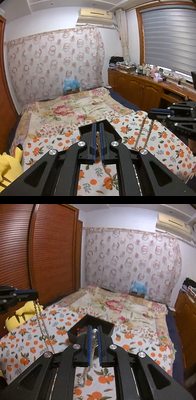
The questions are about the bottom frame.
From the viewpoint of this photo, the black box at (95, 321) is 14.9 inches away.
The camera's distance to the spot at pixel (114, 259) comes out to 76.2 inches.
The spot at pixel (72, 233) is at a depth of 41.1 inches.
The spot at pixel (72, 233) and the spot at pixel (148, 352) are 60.0 inches apart.
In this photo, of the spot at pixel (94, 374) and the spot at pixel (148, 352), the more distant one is the spot at pixel (148, 352).
